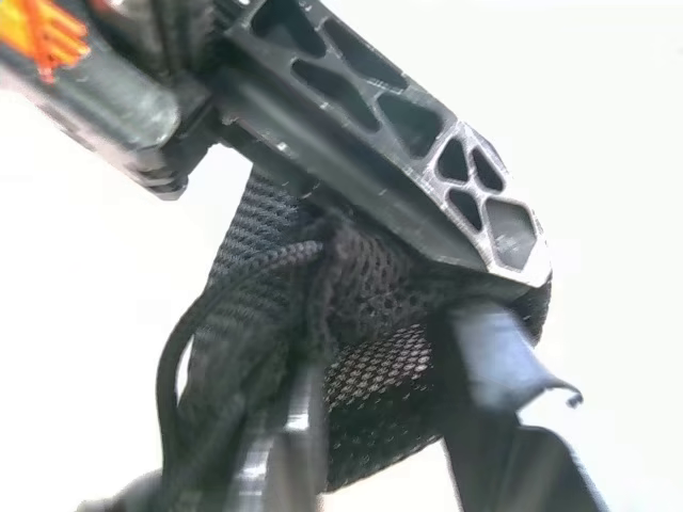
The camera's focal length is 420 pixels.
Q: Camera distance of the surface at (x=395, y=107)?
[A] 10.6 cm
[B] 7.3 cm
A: B
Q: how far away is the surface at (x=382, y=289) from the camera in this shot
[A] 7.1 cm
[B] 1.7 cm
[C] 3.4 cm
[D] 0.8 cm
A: A
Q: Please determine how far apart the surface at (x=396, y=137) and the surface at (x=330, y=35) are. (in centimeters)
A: 2.1 cm.
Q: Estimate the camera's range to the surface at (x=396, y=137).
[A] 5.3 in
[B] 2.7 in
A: B
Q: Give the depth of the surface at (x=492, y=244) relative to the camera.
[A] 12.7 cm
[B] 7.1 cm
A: B
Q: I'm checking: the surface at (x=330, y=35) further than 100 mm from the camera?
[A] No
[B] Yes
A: A
